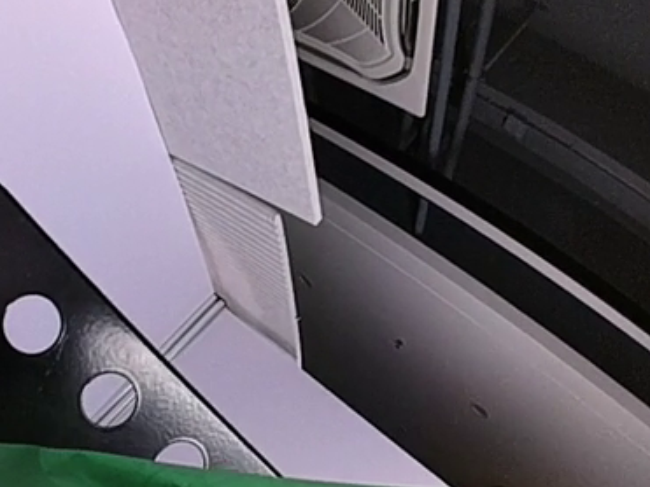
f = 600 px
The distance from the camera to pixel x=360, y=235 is 286.9 centimeters.
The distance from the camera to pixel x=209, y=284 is 109.3 centimeters.
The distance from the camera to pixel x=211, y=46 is 53.0 centimeters.
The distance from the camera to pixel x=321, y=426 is 102.9 centimeters.
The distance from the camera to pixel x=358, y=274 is 313.8 centimeters.
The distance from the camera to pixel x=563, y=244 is 245.3 centimeters.
